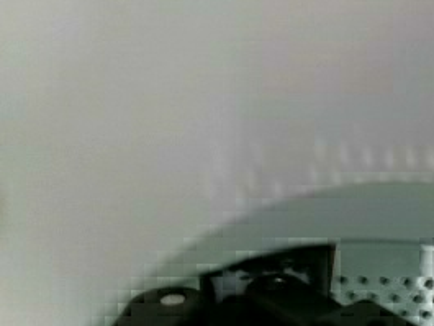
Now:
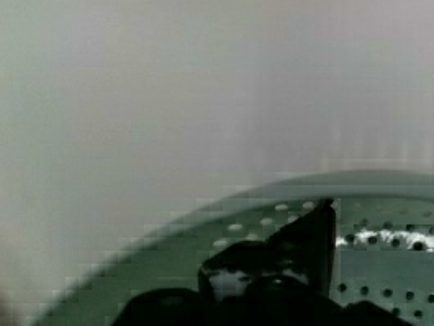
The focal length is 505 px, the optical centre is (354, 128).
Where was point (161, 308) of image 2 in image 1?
on the gripper
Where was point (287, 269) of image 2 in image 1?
on the gripper
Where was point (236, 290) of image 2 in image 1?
on the gripper
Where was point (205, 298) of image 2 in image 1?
on the gripper
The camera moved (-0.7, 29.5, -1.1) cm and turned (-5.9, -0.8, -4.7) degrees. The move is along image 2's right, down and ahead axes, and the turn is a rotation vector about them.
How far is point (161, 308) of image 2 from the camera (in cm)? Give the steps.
Match in image 1: it moves with the camera, so can't triangulate
Depth ≈ 9.2 cm
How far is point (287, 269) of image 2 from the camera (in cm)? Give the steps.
Match in image 1: it moves with the camera, so can't triangulate
Depth ≈ 11.0 cm
